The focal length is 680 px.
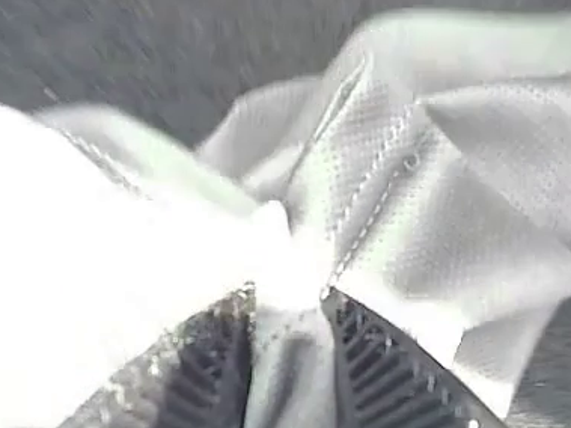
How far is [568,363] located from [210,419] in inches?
4.57

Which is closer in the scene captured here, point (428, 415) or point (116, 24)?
point (428, 415)

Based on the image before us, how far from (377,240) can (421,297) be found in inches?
0.61

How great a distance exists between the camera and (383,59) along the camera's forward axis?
0.144m

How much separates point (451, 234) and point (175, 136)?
0.228 feet

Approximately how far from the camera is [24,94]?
167 millimetres

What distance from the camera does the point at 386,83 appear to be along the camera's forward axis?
0.145 meters

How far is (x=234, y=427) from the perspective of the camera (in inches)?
4.16

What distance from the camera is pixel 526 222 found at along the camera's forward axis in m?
0.147

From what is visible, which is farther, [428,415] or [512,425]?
[512,425]

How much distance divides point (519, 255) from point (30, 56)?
4.79 inches

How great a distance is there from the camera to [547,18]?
0.157 meters

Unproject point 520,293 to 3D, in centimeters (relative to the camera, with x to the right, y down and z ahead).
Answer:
(5.1, 1.7, 14.8)

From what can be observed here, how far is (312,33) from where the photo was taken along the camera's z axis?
160mm

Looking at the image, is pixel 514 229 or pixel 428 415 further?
pixel 514 229

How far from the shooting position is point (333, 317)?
12.9 cm

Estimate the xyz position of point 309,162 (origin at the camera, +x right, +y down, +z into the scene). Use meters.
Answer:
(0.005, -0.011, 0.145)
